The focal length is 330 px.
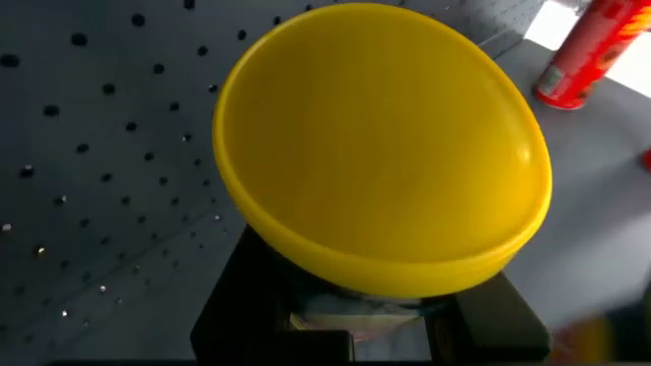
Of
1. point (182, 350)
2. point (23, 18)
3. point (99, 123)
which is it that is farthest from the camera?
point (182, 350)

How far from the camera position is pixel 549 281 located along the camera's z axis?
0.300 m

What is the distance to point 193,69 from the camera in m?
0.194

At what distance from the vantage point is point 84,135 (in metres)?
0.177

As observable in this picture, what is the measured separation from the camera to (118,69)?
0.168 meters

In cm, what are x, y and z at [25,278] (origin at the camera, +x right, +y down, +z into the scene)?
(-17.9, 5.7, 20.4)

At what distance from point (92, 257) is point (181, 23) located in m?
0.166

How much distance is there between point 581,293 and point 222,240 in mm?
328

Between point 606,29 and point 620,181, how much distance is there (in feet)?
0.554

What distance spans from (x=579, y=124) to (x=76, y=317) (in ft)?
1.914

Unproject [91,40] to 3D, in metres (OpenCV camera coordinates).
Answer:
(-0.105, -0.066, 0.153)

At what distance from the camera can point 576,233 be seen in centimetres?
33.3

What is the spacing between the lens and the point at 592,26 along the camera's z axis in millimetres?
370

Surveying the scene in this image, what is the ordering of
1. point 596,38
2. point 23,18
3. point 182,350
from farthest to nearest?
1. point 596,38
2. point 182,350
3. point 23,18

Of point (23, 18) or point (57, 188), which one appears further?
point (57, 188)

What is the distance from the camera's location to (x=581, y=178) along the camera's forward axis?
378 mm

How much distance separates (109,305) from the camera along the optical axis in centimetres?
26.5

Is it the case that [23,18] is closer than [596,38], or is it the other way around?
[23,18]

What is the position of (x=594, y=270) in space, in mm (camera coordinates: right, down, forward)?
(257, 80, 308)

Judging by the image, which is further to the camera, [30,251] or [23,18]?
[30,251]

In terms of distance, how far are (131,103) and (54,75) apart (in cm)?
3.5

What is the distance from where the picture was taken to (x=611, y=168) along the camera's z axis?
389mm

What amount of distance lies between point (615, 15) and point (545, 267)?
0.911 ft
